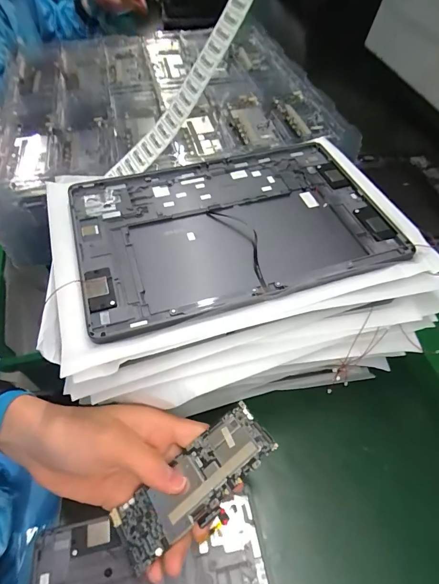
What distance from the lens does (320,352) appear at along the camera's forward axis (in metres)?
0.27

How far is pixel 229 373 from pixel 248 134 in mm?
309

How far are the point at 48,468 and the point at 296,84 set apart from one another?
558 mm

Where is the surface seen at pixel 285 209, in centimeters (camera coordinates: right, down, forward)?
(6.0, -7.5, 31.6)

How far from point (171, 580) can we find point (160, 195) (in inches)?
12.07

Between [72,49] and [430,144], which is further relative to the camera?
[430,144]

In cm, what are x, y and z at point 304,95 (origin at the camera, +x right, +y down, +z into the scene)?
(11.7, -27.0, 48.0)

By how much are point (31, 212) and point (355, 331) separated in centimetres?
34.6

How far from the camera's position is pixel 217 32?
304 mm

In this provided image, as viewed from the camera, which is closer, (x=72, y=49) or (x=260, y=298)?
(x=260, y=298)

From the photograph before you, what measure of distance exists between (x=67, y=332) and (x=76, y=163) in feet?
0.86

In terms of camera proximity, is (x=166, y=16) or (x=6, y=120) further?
(x=166, y=16)

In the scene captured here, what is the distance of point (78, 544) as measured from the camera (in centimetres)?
26.3

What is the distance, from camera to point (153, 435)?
9.86 inches

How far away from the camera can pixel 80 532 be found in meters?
0.27

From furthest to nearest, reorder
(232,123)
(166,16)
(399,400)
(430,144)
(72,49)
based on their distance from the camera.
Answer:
(166,16) → (430,144) → (72,49) → (232,123) → (399,400)

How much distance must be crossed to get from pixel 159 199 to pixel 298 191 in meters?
0.13

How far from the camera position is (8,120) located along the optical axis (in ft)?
1.50

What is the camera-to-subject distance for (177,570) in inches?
8.81

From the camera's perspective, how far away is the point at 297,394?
14.47 inches

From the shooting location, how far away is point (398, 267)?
0.878ft

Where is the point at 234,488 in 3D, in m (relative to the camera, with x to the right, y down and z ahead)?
(0.010, 0.136, 0.241)

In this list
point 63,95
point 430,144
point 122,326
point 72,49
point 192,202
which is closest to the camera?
point 122,326
